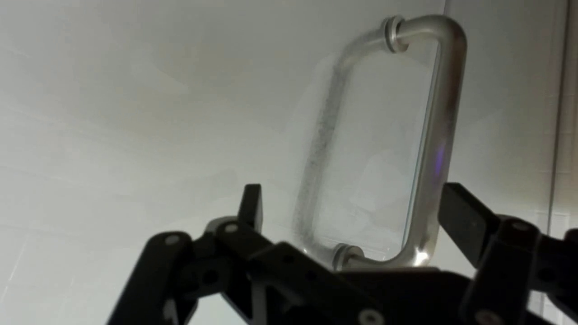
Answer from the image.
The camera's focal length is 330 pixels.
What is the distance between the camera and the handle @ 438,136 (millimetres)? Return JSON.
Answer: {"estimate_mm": 235}
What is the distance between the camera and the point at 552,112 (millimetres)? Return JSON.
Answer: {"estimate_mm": 824}
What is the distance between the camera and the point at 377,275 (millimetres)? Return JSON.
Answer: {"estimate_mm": 94}
